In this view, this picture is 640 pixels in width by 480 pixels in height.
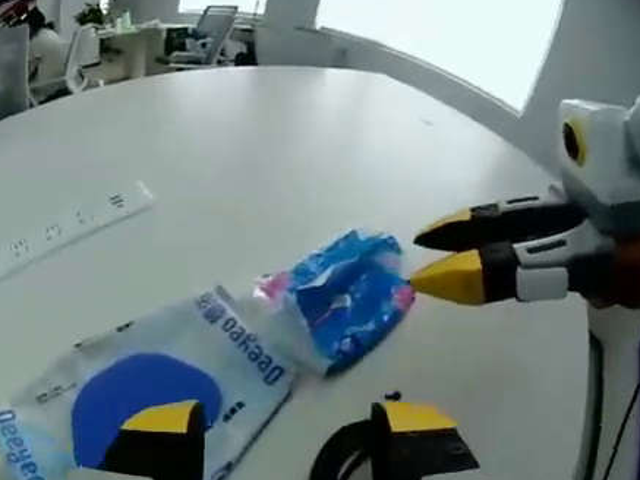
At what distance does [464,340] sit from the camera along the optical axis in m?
0.272

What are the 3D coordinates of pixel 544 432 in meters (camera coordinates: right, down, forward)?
(0.231, 0.188, 0.206)

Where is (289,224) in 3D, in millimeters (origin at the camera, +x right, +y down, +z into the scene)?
(-33, -17, 335)

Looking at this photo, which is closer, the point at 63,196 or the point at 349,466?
the point at 349,466

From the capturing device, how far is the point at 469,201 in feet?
1.583

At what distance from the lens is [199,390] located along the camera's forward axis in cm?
18.7

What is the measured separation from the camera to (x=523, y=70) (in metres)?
1.307

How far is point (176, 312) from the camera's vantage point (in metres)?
0.230

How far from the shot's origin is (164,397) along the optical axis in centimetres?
17.4

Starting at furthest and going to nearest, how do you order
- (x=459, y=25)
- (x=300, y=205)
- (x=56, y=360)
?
(x=459, y=25)
(x=300, y=205)
(x=56, y=360)

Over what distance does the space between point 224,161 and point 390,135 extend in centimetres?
35.3

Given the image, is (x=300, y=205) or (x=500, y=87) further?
(x=500, y=87)

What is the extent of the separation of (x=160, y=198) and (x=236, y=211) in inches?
3.74

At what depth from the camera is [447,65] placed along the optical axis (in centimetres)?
164.3

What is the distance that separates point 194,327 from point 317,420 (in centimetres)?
11.9

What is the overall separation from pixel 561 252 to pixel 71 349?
0.353 m

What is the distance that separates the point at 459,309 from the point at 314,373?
0.173 meters

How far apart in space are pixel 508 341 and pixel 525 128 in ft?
5.605

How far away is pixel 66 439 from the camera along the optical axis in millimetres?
128

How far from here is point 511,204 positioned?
20.1cm

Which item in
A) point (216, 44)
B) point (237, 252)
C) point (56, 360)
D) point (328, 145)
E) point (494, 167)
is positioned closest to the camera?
point (56, 360)

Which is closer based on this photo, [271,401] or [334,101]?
[271,401]

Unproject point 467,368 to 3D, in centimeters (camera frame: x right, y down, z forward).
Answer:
(14.0, 11.7, 24.9)
